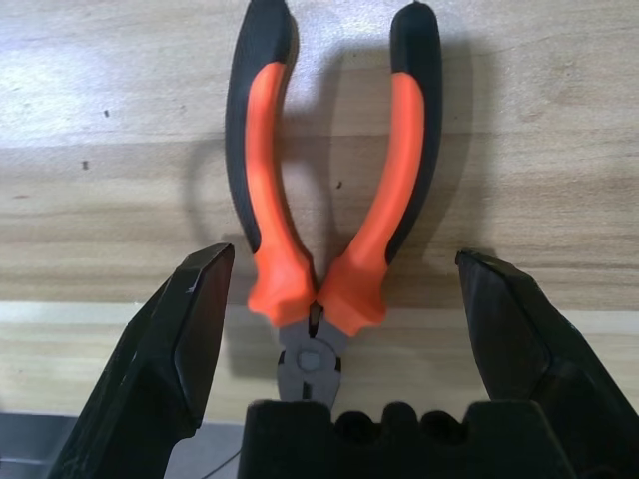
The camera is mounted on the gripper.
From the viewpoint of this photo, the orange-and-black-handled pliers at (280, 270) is 11.3 cm away.
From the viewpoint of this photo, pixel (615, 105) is 11.1 cm away.
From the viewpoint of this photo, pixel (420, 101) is 10.4 cm away.
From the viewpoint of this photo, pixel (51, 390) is 16.2 cm away.
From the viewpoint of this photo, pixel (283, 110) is 12.1 cm away.
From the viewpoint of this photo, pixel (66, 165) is 13.4 cm away.
